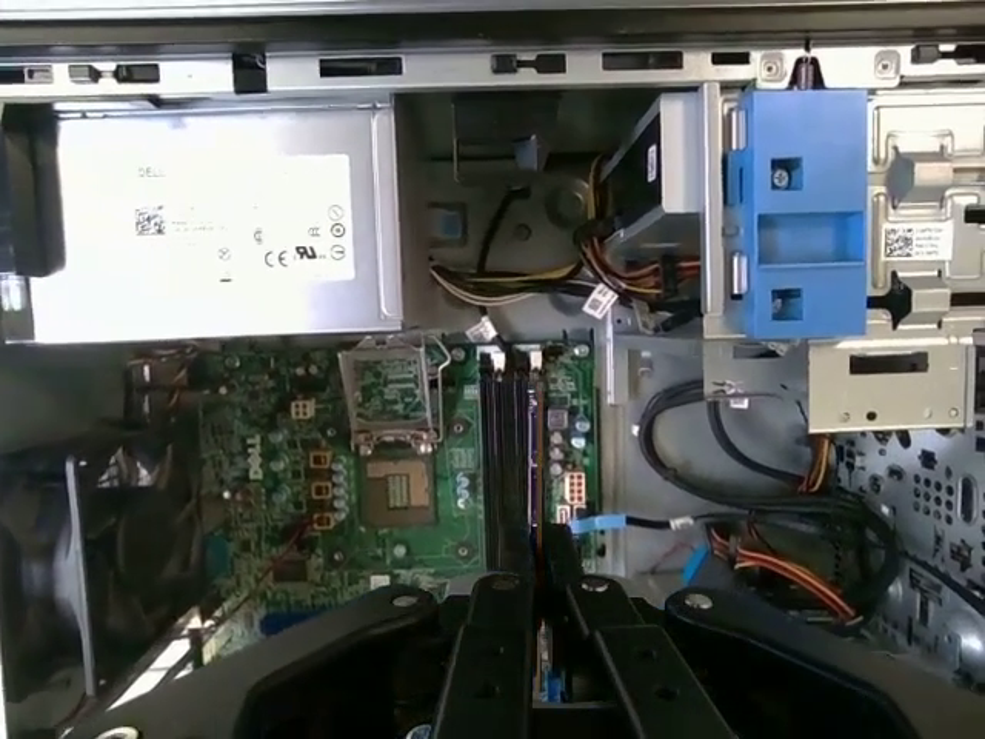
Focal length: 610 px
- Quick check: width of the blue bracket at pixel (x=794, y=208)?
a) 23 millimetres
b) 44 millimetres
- b)
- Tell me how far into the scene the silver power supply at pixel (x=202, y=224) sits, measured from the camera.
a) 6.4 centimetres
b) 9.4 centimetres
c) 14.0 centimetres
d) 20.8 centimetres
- d)
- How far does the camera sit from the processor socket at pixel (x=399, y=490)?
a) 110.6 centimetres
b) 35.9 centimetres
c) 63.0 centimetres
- b)
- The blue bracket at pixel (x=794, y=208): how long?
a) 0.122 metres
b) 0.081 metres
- b)
